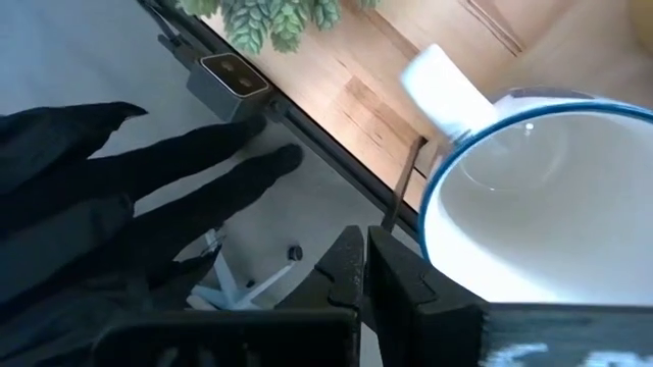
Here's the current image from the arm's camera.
- Who is nearer to the camera, the blue-rimmed white mug at 540,204 or pixel 348,44? Tell me briefly.
- The blue-rimmed white mug at 540,204 is closest.
- From this vantage point, how far off is pixel 294,274 in centimetres? Tell me briefly.
- 139 centimeters, roughly.
- Pixel 130,65 vs pixel 542,79, which is nearer the lens? Tell me briefly.
- Pixel 542,79 is nearer.
